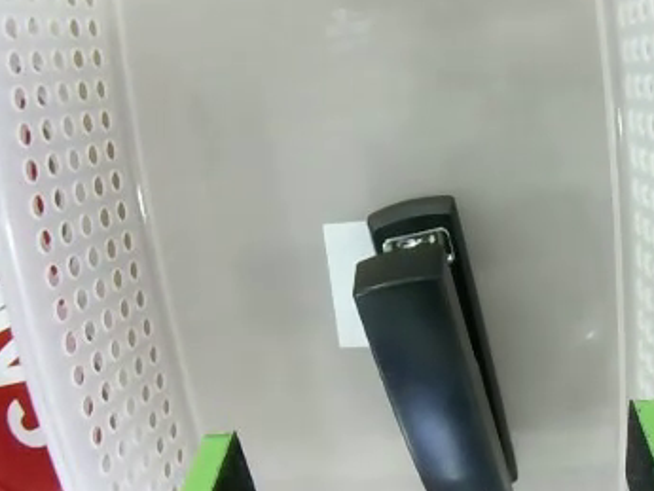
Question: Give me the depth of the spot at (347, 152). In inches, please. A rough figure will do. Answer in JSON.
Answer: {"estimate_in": 10}

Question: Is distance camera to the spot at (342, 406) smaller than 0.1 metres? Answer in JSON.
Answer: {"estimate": false}

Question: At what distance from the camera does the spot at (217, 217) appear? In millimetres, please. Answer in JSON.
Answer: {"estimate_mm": 267}

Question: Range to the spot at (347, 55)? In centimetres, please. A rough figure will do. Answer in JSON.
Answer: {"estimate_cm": 24}

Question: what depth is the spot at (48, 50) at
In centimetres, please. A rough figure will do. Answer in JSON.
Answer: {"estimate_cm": 22}

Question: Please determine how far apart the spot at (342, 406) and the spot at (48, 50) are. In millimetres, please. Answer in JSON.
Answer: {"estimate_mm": 178}

